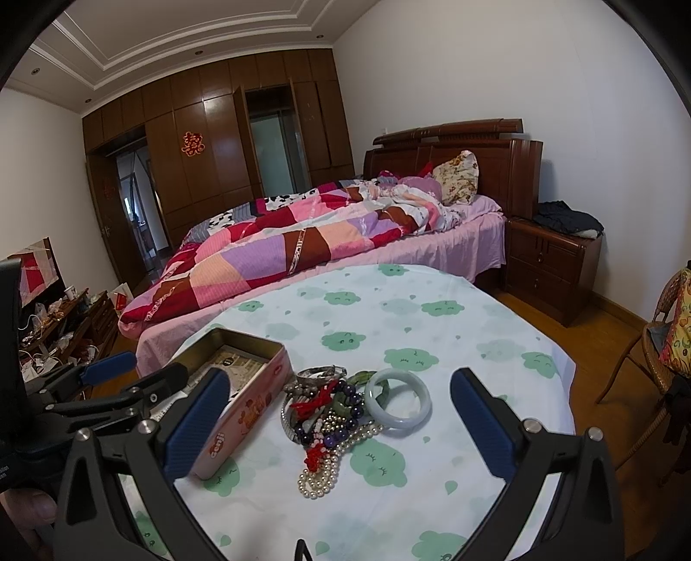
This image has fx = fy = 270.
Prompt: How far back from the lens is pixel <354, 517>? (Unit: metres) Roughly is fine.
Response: 0.16 m

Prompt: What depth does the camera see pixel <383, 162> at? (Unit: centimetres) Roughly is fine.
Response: 243 cm

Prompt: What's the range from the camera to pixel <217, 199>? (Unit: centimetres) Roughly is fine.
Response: 295 cm

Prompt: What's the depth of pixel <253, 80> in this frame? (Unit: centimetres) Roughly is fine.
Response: 243 cm

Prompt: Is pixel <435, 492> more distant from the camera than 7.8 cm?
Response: Yes

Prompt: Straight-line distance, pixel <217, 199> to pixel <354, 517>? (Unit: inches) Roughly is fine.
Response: 136 in

